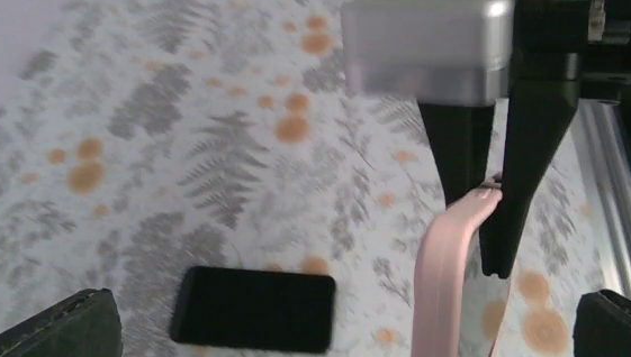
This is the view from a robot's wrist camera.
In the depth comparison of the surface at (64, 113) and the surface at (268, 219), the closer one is the surface at (268, 219).
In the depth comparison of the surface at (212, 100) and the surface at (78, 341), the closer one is the surface at (78, 341).
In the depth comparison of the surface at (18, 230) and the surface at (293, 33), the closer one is the surface at (18, 230).
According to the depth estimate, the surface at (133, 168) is 561 mm from the camera.
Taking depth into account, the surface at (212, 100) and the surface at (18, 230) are 251 mm apart.
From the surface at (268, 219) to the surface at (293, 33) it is 284 mm.
